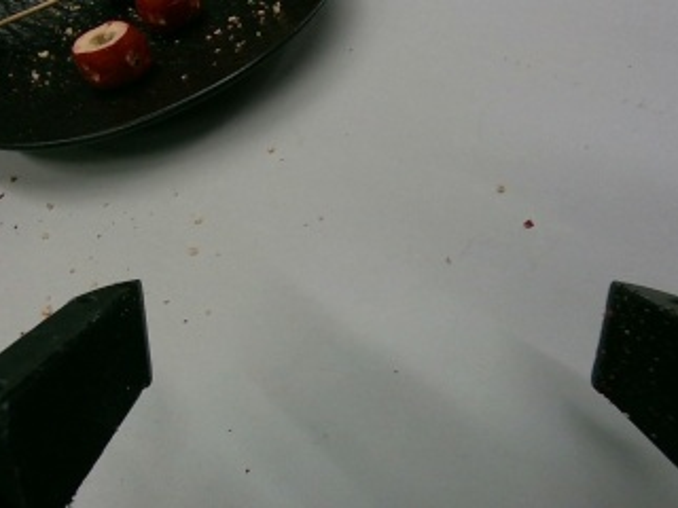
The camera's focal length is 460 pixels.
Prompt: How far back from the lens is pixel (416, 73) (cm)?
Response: 18.7

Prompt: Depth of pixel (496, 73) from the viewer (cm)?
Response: 17.8

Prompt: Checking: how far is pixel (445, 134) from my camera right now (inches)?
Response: 6.5

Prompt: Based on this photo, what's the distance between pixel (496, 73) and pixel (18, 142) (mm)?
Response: 186

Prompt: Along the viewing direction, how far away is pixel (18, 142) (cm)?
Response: 17.3

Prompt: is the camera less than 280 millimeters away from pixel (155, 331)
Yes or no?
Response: yes

